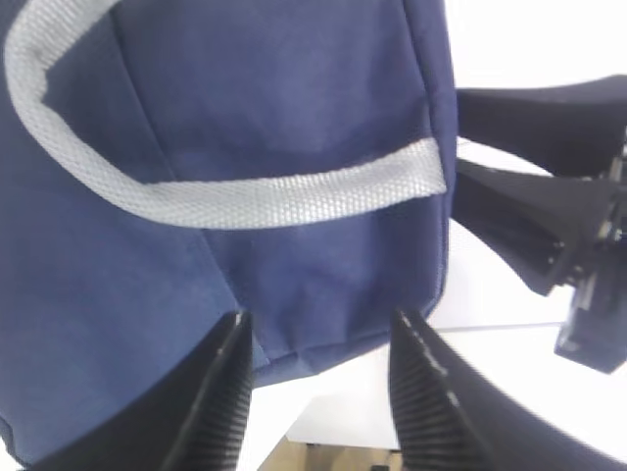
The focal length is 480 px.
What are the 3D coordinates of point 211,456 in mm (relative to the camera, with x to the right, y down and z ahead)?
(-17, 39, 80)

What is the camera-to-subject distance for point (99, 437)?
0.222 ft

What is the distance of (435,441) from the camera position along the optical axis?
0.085 meters

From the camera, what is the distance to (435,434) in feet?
0.279

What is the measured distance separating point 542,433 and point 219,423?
53mm

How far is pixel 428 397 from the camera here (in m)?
0.089

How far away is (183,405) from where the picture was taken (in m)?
0.077

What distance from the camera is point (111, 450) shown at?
64 mm

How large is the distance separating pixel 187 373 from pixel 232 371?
0.011 meters

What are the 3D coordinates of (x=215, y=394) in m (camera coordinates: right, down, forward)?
(-0.017, 0.030, 0.083)

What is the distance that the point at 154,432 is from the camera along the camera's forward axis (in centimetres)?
6.9

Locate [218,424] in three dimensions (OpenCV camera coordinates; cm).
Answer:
(-1.7, 3.6, 8.6)

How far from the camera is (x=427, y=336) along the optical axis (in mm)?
102

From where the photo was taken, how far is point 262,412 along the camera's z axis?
40.3cm
